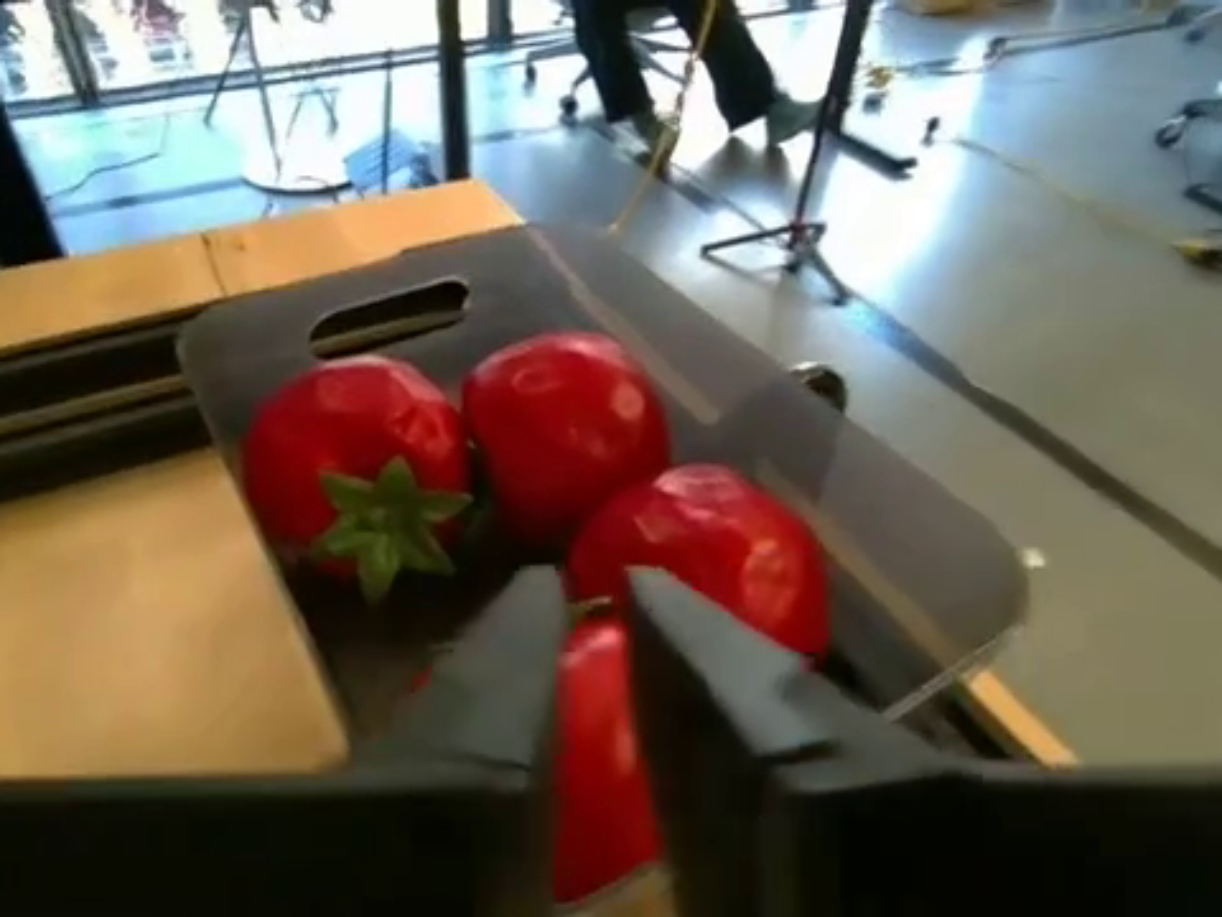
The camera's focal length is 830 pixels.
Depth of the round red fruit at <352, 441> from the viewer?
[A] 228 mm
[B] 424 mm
A
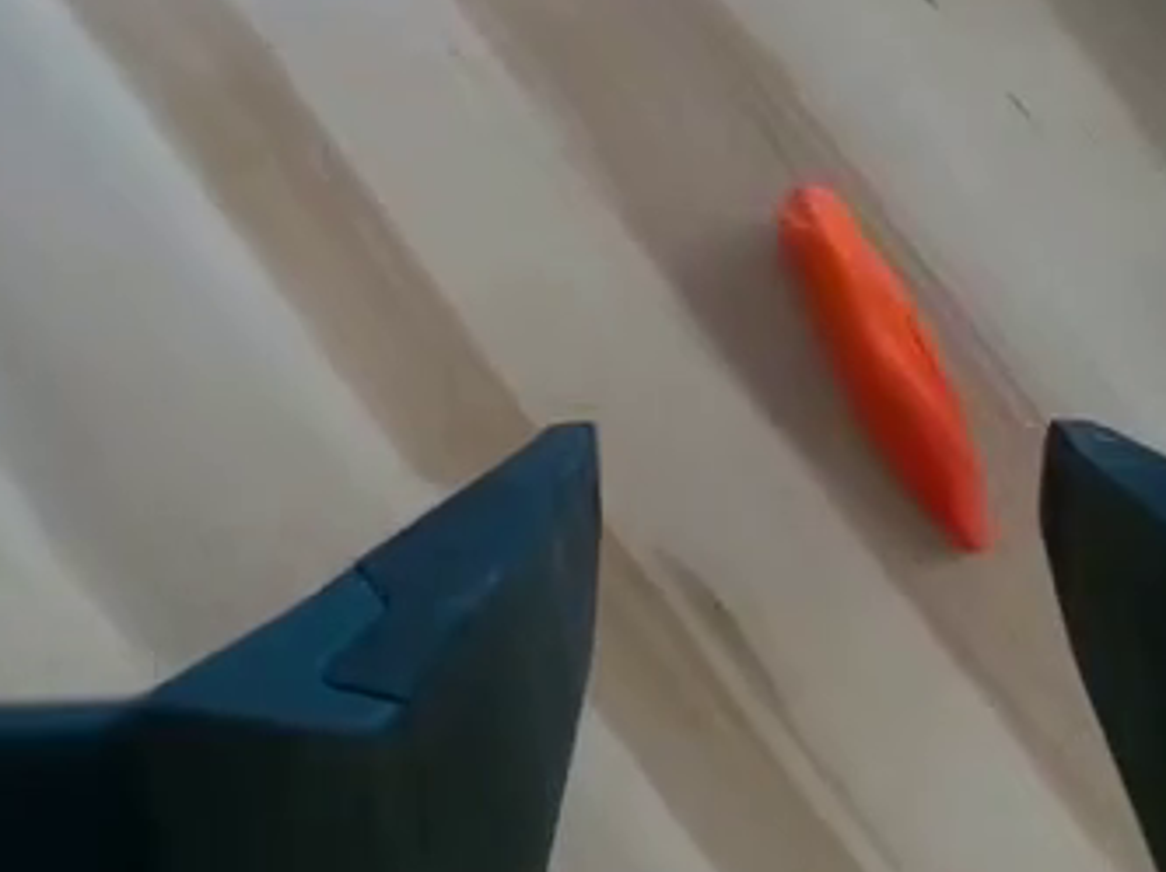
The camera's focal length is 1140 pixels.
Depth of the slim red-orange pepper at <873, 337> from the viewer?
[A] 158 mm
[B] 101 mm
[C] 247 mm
A
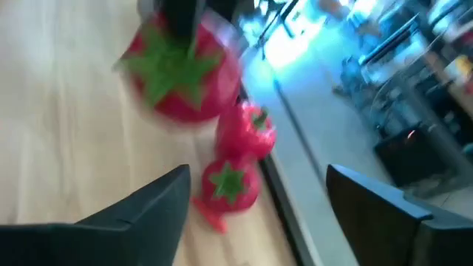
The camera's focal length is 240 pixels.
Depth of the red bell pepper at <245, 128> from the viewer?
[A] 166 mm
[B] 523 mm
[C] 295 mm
C
